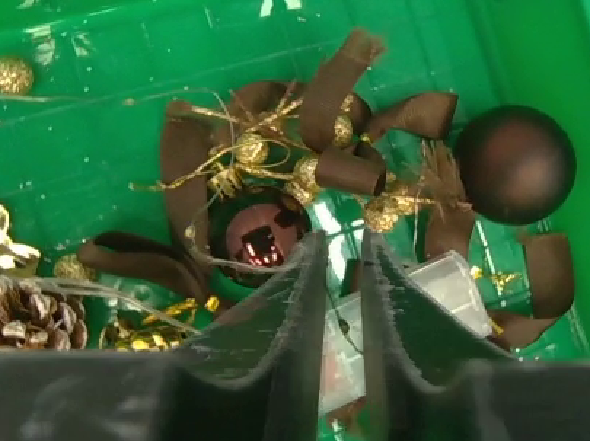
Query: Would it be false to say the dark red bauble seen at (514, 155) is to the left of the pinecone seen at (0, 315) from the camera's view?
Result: yes
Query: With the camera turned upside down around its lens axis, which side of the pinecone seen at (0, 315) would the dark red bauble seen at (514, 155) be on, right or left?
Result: left
